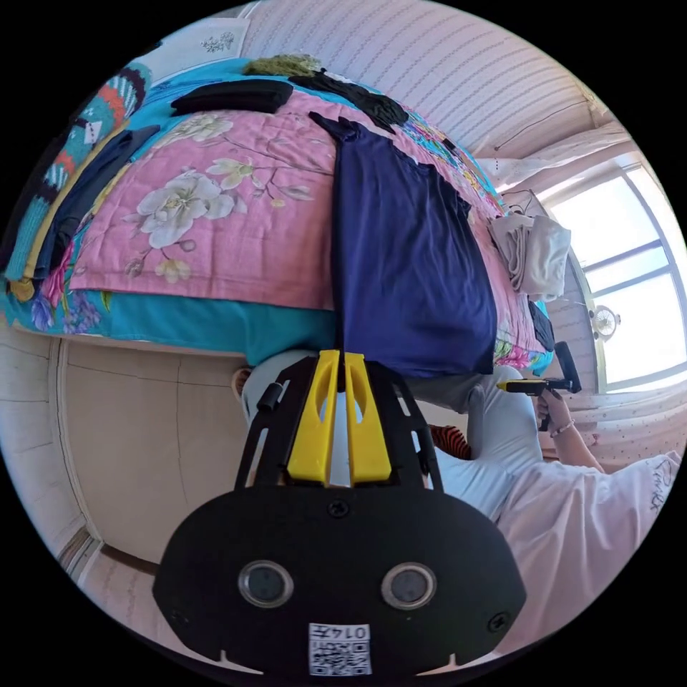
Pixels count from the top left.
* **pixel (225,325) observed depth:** 23 cm.
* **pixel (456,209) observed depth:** 47 cm.
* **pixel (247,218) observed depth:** 21 cm.
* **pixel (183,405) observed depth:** 59 cm.
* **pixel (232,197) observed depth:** 19 cm.
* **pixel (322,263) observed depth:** 26 cm.
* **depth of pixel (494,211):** 86 cm.
